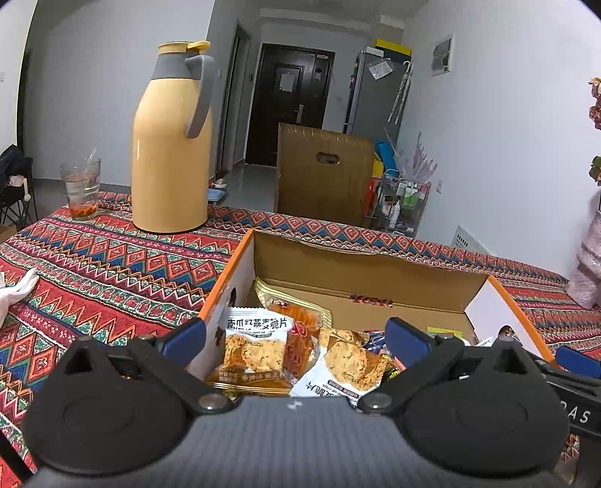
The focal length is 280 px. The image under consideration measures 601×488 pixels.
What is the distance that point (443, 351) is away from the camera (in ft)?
0.269

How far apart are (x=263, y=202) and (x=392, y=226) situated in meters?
1.440

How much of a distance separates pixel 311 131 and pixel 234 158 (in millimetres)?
3368

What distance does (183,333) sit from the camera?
11.1 centimetres

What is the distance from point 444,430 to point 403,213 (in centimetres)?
205.4

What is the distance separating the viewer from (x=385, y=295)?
1.118 ft

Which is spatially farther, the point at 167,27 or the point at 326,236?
the point at 167,27

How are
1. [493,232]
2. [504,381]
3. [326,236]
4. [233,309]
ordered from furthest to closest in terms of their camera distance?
[493,232] → [326,236] → [233,309] → [504,381]

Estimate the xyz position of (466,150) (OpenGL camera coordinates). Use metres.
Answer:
(0.991, 0.585, -1.343)

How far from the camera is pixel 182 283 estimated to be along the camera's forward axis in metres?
0.312

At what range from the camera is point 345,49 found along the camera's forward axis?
11.628 ft

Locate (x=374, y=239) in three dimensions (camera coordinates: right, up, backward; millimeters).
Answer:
(148, 21, -519)

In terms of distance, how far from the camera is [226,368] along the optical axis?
176mm

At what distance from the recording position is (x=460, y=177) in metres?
1.401

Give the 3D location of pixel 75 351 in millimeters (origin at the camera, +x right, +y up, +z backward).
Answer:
(-76, -35, -69)

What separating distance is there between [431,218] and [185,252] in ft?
5.739

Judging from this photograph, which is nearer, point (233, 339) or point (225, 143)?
point (233, 339)

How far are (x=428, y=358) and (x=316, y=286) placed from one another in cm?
26.2

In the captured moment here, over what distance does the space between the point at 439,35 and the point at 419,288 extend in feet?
8.005

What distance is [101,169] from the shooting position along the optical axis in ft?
7.899

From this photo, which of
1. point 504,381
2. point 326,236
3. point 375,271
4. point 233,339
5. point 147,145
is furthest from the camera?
point 326,236

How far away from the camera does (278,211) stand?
40.89 inches

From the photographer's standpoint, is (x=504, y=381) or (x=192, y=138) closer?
(x=504, y=381)
